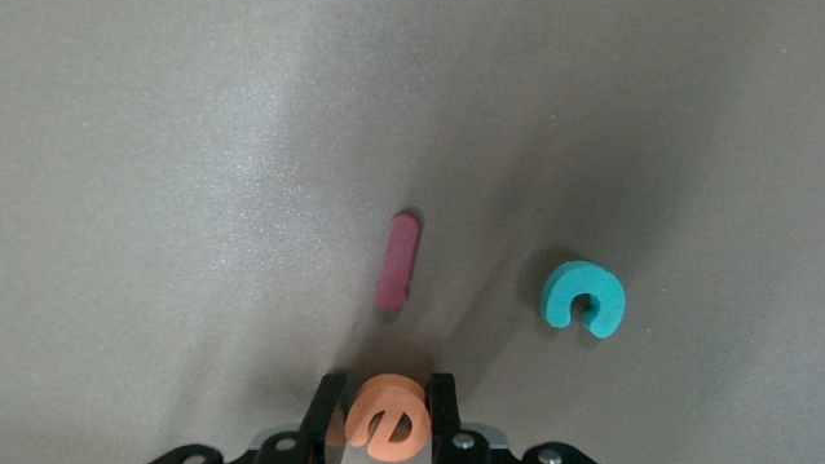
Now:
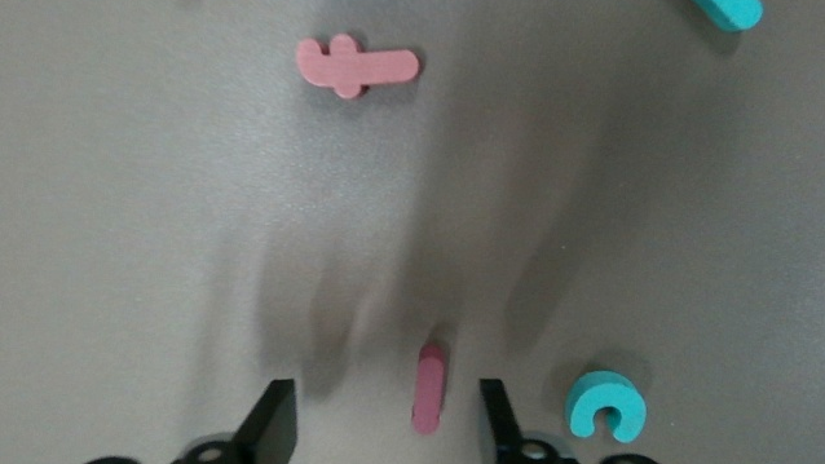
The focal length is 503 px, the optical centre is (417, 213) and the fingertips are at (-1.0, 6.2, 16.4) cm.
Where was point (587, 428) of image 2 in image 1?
[564, 317]
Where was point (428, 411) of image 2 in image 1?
[395, 283]
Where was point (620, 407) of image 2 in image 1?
[598, 295]
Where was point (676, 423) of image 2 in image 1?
[653, 328]
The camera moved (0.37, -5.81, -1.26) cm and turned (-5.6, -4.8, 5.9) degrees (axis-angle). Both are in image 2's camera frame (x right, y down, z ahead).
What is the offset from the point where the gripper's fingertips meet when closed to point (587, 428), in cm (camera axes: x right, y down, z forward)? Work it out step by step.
Match in image 1: (564, 317)
Lens distortion: small
With the camera's turn undone = (564, 317) rotated by (5.6, 4.8, -5.9) degrees = (616, 251)
Shift in y = 251 - 428 = -177 px
Pixels from centre = 251 - 213 = 38 px
Depth = (focal length * move down - pixels from centre * move ahead) / shift = (503 * (-5.81) - 38 * (-1.26)) / (-177) = (-2922.43 - (-47.88)) / (-177) = -2874.55 / (-177) = 16.2 cm
Right of the camera = (x - centre x) * depth / focal length = (587 - 417) * 16.2 / 503 = 5.5 cm
Down from the camera = (y - centre y) * depth / focal length = (428 - 213) * 16.2 / 503 = 6.9 cm
From the fingertips = (right, down, depth) - fingertips = (5.5, 6.9, 16.2) - (-1.0, 6.2, 16.4) = (6.5, 0.7, -0.2) cm
If I closed now, would that point be between the fingertips? no
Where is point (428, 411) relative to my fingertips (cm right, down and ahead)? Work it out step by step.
Match in image 1: (395, 283)
Lens distortion: small
With the camera's turn undone = (395, 283) rotated by (5.6, 4.8, -5.9) degrees = (442, 233)
Shift in y = 233 - 411 = -178 px
Pixels from centre = 233 - 213 = 20 px
Depth = (focal length * move down - pixels from centre * move ahead) / shift = (503 * (-5.81) - 20 * (-1.26)) / (-178) = (-2922.43 - (-25.2)) / (-178) = -2897.23 / (-178) = 16.3 cm
Right of the camera = (x - centre x) * depth / focal length = (428 - 417) * 16.3 / 503 = 0.4 cm
Down from the camera = (y - centre y) * depth / focal length = (411 - 213) * 16.3 / 503 = 6.4 cm
From the fingertips = (right, down, depth) - fingertips = (0.4, 6.4, 16.3) - (-1.0, 6.2, 16.4) = (1.4, 0.2, -0.1) cm
If I closed now, would that point be between the fingertips? yes
